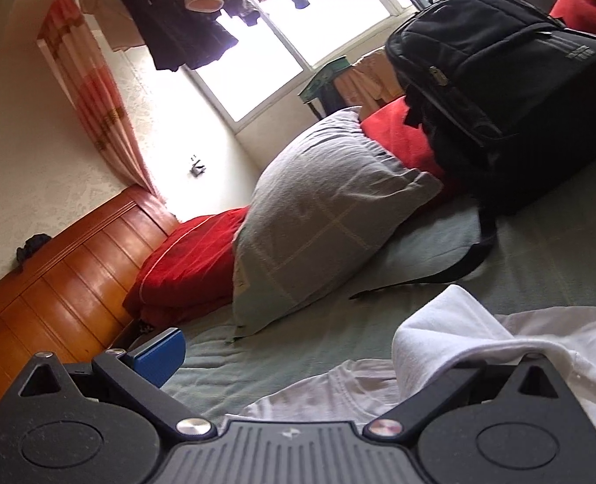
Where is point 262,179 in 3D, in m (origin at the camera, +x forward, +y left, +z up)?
(0.870, 0.095, 0.170)

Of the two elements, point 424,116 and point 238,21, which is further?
point 238,21

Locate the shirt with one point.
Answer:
(455, 329)

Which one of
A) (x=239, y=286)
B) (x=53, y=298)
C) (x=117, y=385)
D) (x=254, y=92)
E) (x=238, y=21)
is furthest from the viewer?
(x=254, y=92)

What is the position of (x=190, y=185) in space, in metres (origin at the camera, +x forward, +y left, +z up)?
(1.976, 0.679, 0.362)

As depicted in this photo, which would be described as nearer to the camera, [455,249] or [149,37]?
[455,249]

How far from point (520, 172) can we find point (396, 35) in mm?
338

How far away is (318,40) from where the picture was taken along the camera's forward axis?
2007 millimetres

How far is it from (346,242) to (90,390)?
1.459 ft

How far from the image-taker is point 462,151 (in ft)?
1.157

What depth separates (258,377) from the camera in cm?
44.3

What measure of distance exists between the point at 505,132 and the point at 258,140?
2393 mm

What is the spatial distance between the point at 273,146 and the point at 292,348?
2218 mm

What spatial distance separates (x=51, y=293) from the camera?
97.5 centimetres

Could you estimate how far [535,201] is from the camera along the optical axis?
346 millimetres

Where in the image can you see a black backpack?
(512,89)

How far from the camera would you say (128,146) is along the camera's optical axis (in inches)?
57.44

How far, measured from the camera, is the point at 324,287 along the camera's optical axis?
0.523 m

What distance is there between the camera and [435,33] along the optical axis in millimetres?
392
